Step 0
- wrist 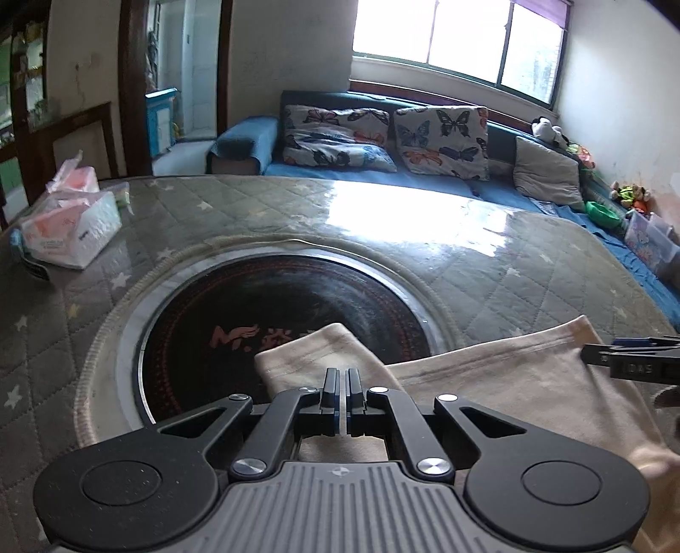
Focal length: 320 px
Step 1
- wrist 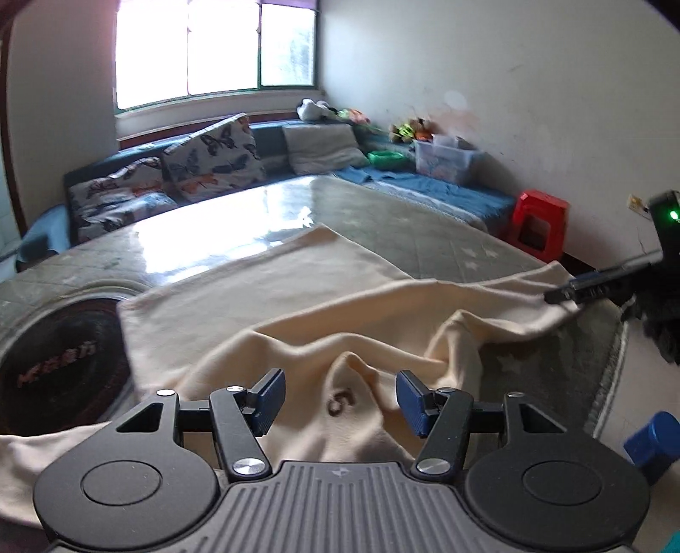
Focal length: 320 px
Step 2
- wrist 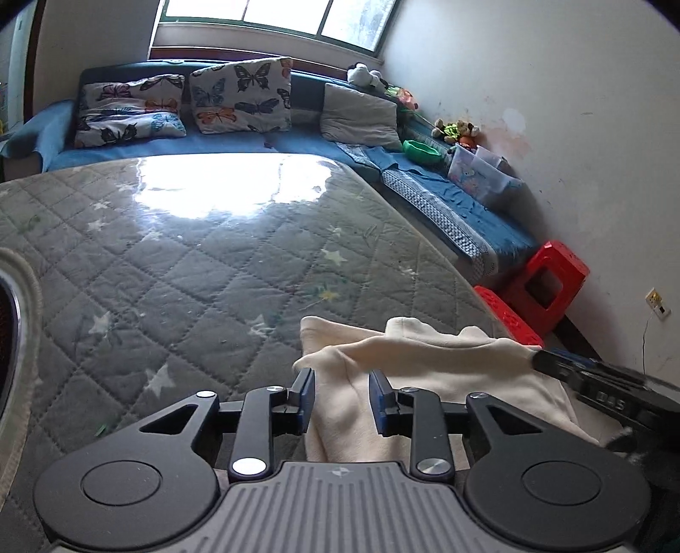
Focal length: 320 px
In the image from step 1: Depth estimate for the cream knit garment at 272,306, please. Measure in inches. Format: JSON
{"estimate_in": 11.5}
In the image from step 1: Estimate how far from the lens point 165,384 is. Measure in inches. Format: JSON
{"estimate_in": 8.2}
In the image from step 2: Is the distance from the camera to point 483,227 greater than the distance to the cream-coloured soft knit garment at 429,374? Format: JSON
{"estimate": true}
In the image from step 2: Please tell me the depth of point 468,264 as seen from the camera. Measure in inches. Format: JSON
{"estimate_in": 51.9}
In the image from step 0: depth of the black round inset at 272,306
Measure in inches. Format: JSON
{"estimate_in": 10.4}
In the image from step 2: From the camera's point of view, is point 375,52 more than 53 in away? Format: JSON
{"estimate": true}
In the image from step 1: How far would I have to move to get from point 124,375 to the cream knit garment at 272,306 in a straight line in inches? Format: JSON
{"estimate_in": 6.0}
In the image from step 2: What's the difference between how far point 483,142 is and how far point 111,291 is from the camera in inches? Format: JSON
{"estimate_in": 64.8}
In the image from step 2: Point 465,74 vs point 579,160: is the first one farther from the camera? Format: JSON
{"estimate": true}
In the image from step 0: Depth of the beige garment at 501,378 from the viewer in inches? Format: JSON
{"estimate_in": 8.6}
